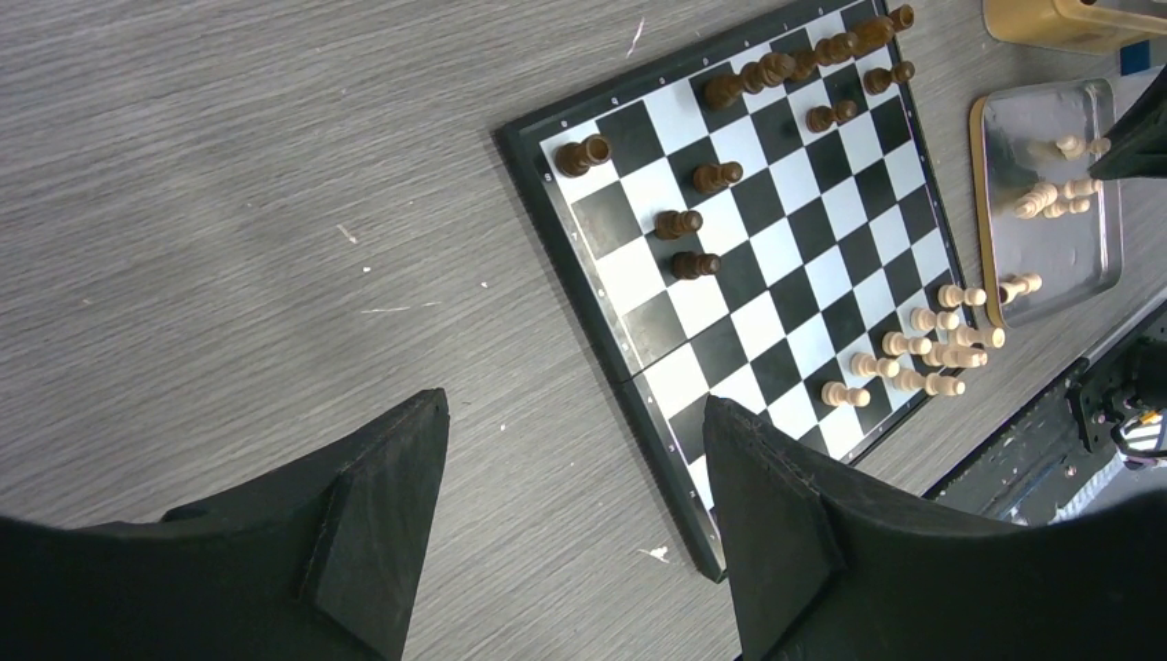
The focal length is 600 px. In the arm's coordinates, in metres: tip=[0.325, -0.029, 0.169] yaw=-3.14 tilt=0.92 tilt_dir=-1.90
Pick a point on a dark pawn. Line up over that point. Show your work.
Dark pawn: at (694, 265)
Spot straight below the gripper: (448, 363)
Error right in the picture ≈ 0.122 m
Error up in the picture ≈ 0.051 m
Picture right, in the arm's axes = (cos(yaw), sin(yaw)) = (cos(-3.14), sin(-3.14)) = (-1.000, -0.002)
Picture up, in the arm's axes = (-sin(yaw), cos(yaw)) = (0.002, -1.000)
Move = error right * picture right + error up * picture up = 0.122 * (-1.000, -0.002) + 0.051 * (0.002, -1.000) = (-0.122, -0.051) m
Target = tip + move = (0.325, -0.029) + (-0.122, -0.051) = (0.203, -0.080) m
Distance to move = sqrt((-0.122)^2 + (-0.051)^2) = 0.132 m
Lined up before moving (within 0.02 m)? 0.132 >= 0.02, so no
